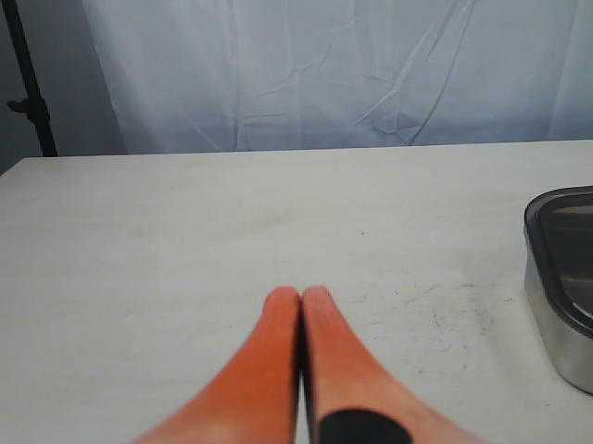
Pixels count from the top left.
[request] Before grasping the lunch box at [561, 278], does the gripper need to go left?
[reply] no
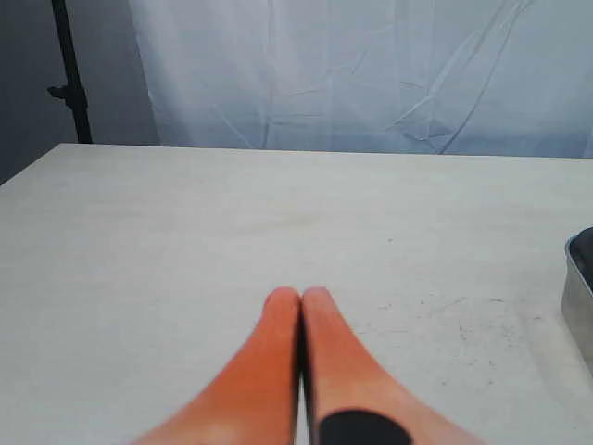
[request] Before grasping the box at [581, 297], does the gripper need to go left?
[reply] no
